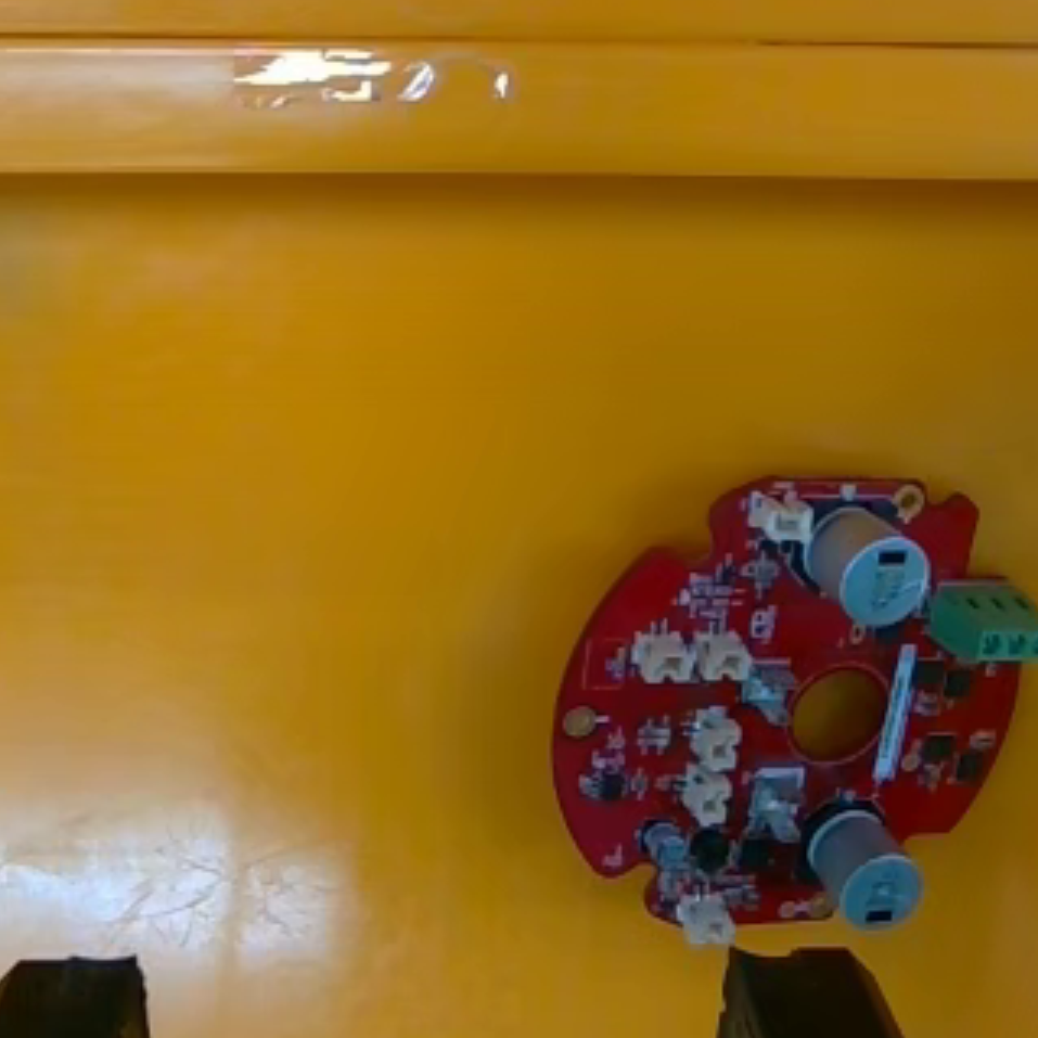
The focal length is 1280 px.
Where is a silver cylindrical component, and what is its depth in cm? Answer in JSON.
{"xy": [873, 571], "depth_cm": 20.5}
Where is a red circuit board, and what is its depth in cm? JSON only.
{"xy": [619, 753], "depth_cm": 22.6}
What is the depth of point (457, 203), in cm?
21.2
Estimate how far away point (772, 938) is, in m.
0.259
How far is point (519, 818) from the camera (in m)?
0.247
